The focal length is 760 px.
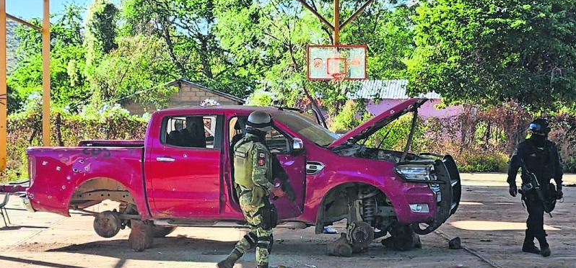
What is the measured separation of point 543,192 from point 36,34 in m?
65.9

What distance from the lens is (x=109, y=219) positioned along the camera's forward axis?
10.1m

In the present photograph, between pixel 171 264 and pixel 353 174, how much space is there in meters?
2.40

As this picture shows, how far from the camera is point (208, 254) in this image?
9.61 metres

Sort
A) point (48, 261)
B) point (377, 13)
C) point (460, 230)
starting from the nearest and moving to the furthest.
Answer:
point (48, 261)
point (460, 230)
point (377, 13)

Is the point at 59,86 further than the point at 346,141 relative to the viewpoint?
Yes

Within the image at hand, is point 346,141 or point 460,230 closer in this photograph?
point 346,141

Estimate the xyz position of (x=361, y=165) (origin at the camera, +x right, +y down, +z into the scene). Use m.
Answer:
(0.90, 0.38, 9.21)

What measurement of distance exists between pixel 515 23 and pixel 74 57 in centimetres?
3441

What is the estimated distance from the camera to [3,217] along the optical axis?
12681 mm

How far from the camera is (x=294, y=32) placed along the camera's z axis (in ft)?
125

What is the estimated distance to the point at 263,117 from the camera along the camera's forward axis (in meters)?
7.61

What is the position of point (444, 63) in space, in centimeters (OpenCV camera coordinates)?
(785, -352, 3781)

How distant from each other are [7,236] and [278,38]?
28.5 meters

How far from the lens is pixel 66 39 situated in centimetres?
6638

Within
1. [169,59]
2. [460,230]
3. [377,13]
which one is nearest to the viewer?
[460,230]

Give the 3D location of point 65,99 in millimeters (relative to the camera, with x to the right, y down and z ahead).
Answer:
(-16557, -2605, 56743)

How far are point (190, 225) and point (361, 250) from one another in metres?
2.19

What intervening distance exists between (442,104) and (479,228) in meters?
30.0

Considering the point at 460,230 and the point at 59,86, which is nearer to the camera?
the point at 460,230

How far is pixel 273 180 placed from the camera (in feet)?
25.0

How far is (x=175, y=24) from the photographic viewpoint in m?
56.4

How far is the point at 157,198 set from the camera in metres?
9.63
